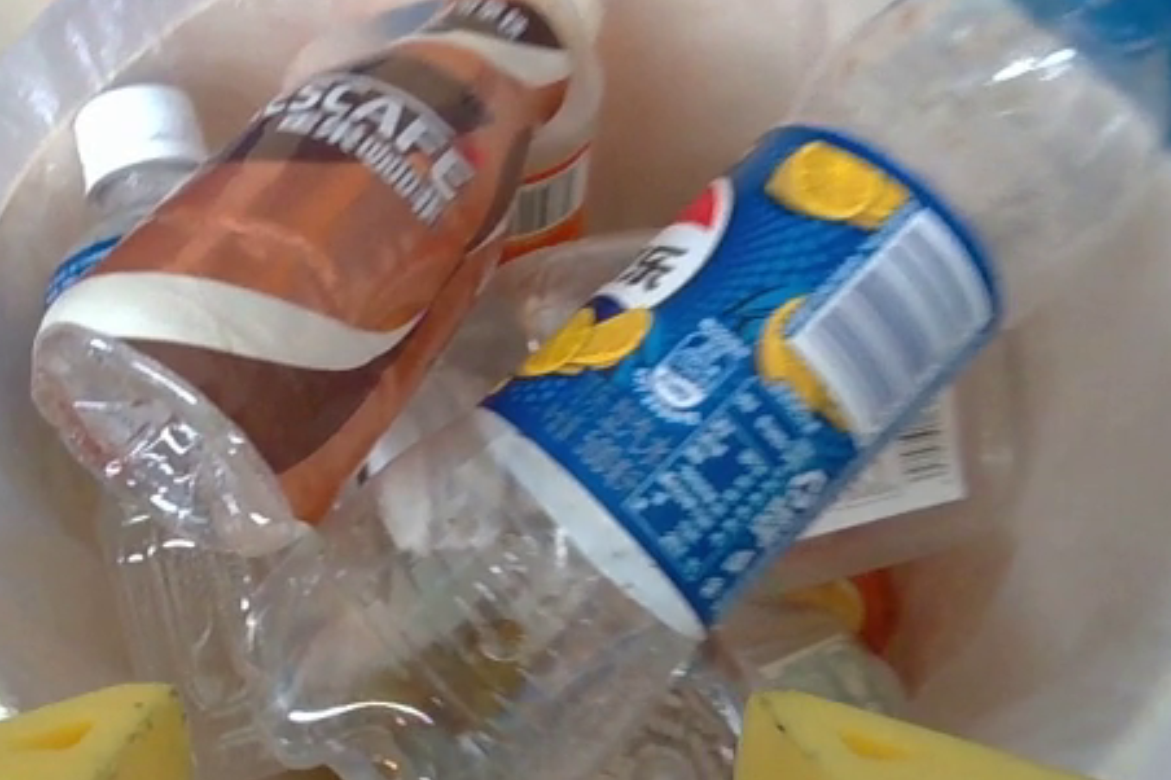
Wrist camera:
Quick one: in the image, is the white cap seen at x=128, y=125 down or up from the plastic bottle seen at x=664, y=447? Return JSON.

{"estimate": "up"}

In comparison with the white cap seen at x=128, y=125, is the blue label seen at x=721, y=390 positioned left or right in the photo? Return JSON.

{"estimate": "right"}

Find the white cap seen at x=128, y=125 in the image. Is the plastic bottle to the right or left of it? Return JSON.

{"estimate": "right"}

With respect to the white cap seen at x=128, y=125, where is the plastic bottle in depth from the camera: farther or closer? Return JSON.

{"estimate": "closer"}

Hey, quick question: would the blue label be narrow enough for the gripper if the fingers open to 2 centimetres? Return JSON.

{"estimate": false}

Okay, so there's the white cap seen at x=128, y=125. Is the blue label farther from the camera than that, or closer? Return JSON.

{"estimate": "closer"}

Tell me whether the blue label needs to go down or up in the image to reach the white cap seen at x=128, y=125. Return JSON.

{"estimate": "up"}

